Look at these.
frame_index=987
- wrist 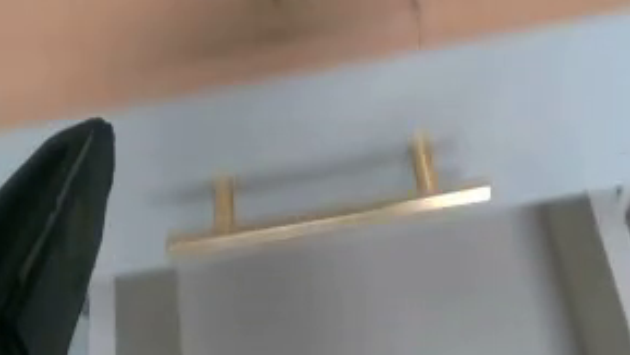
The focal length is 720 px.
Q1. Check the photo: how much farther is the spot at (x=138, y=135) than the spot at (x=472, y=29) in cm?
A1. about 5.5 centimetres

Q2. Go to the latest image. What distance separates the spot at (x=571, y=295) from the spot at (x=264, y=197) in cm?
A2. about 34.5 centimetres

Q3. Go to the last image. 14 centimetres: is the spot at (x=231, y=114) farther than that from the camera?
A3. yes

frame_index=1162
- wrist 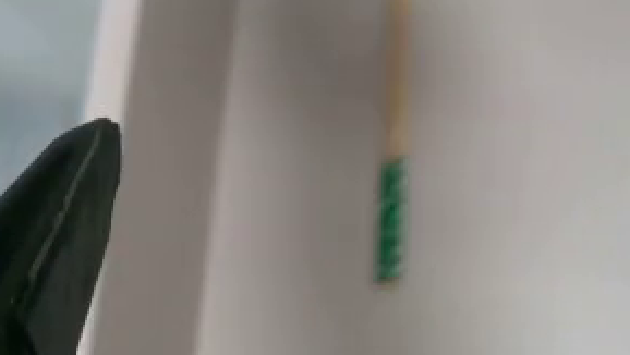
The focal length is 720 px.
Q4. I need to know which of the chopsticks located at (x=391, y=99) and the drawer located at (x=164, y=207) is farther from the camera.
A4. the chopsticks

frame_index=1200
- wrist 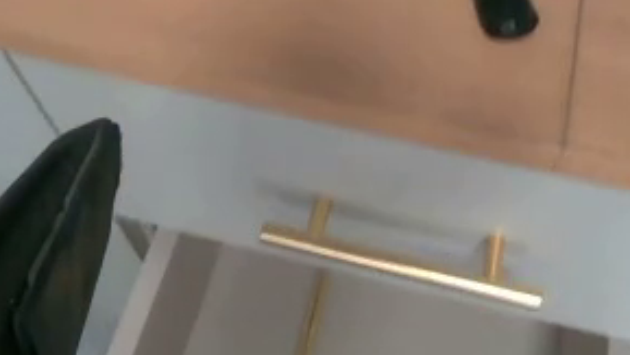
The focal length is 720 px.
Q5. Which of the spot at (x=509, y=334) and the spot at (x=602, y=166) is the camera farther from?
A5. the spot at (x=509, y=334)

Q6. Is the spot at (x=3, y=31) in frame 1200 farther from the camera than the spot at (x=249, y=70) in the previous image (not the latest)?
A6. no

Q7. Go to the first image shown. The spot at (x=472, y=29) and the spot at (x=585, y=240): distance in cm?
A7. about 34.2 centimetres

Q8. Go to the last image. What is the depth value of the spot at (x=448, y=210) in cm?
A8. about 33.5 centimetres

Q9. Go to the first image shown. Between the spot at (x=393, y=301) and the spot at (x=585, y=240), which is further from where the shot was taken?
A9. the spot at (x=393, y=301)

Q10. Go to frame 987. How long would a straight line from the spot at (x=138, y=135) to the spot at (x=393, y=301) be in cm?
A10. about 38.8 centimetres

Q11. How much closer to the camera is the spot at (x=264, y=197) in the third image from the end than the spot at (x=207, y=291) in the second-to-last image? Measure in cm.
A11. 10.4 centimetres

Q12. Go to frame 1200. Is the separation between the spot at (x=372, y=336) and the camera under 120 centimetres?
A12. yes

